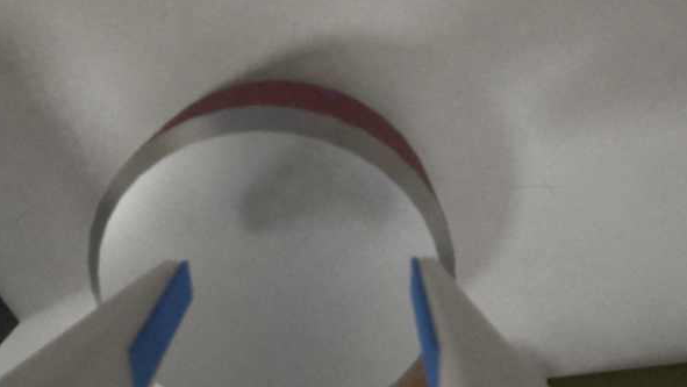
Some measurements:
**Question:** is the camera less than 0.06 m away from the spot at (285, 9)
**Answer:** no

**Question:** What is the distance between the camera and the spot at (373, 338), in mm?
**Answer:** 129 mm

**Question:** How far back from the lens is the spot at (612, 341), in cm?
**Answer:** 17.3 cm

